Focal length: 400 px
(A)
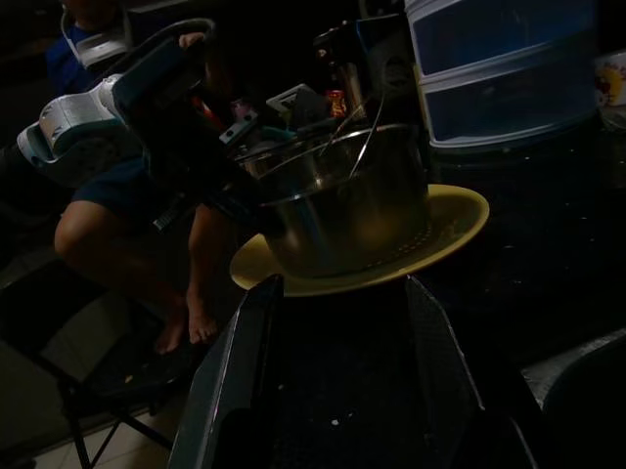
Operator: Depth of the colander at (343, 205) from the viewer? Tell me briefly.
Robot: That's 0.265 m.
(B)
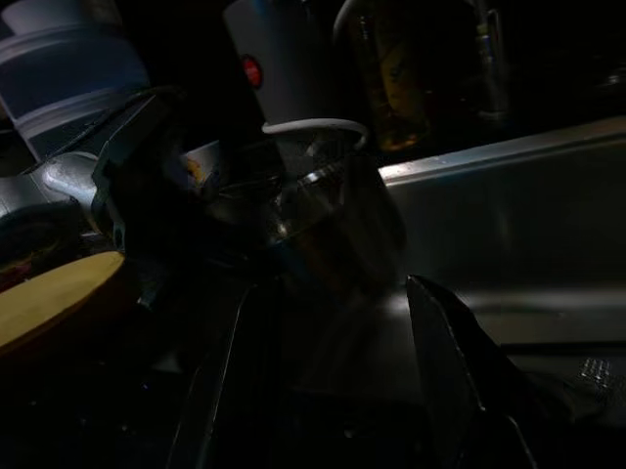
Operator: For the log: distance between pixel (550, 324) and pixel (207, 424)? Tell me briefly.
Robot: ~0.489 m
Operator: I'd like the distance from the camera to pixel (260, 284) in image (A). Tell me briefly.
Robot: Pixel (260, 284) in image (A) sits about 0.101 m away.
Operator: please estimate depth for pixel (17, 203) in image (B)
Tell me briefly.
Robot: 0.260 m or so.
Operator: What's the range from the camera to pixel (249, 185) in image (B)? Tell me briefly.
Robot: Somewhere near 0.658 m.
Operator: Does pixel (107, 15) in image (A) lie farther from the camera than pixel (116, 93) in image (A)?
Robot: Yes.
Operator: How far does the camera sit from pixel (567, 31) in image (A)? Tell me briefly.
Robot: Around 0.487 m.
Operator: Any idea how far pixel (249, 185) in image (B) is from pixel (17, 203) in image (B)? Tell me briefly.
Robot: They're about 0.411 m apart.
